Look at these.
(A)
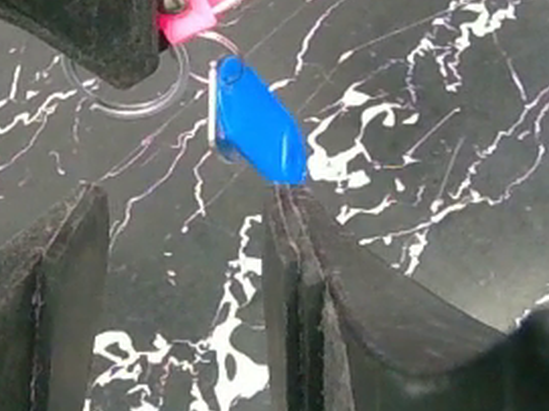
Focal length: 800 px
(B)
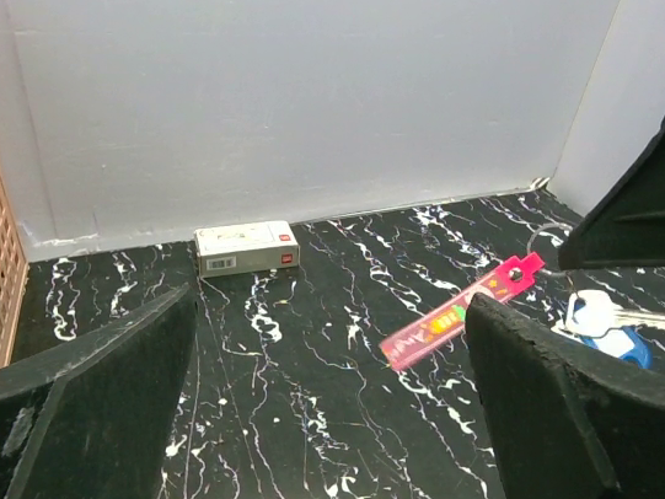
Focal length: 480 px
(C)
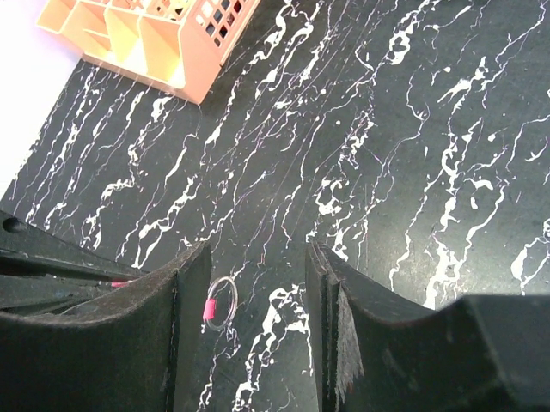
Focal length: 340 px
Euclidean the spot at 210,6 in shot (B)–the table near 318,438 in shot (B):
17.5 in
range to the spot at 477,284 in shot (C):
11.7 in
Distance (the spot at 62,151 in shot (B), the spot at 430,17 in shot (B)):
18.7 in
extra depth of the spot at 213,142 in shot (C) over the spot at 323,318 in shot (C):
13.9 in
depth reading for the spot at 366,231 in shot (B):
25.8 in
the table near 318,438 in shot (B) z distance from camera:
15.2 in
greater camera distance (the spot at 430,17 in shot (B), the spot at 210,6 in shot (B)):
the spot at 430,17 in shot (B)
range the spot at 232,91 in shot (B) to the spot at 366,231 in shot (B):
9.7 in
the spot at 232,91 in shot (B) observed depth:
22.3 in
